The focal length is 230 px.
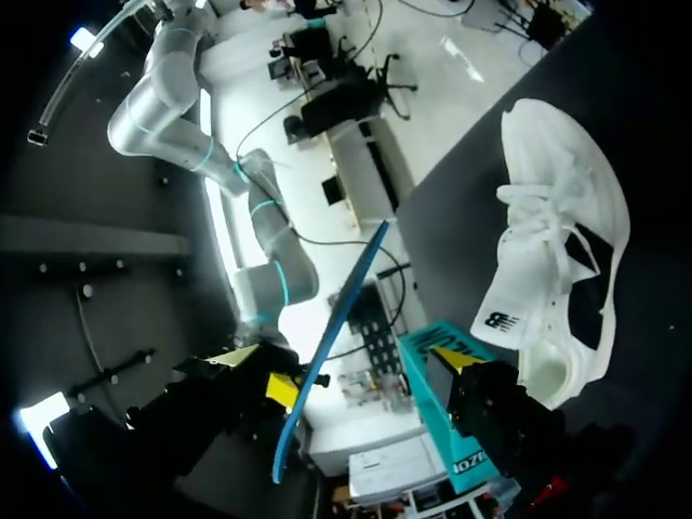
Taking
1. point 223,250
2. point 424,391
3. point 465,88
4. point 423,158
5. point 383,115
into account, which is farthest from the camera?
point 223,250

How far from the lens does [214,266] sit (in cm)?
287.0

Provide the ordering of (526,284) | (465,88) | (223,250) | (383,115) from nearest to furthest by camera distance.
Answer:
(526,284), (465,88), (383,115), (223,250)

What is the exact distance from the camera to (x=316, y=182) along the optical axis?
302.7 cm

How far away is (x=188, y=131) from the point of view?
336 mm

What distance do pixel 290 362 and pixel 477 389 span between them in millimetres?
268

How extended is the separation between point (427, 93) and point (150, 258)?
326.6 cm

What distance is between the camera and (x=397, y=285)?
3120 mm

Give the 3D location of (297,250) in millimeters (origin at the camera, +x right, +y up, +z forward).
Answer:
(-91, 28, 419)

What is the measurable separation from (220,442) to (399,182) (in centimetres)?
412.9

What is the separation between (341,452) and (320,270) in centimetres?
286.4

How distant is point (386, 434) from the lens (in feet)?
9.057

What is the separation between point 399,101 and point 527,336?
2.344 meters

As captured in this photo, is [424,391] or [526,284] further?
[424,391]

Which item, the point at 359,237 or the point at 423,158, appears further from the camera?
the point at 359,237

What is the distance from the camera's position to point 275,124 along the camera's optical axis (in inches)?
117.67

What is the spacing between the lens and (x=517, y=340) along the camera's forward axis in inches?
4.62

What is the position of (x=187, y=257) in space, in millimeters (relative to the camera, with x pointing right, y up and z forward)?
(-2281, 109, 2704)

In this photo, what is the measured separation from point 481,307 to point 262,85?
4600 millimetres

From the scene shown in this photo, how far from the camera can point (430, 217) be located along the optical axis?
20.04 inches

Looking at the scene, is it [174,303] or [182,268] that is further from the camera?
[182,268]

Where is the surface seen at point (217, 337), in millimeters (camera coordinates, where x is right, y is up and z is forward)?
(-1916, -1078, 2894)

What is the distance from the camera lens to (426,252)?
624 mm
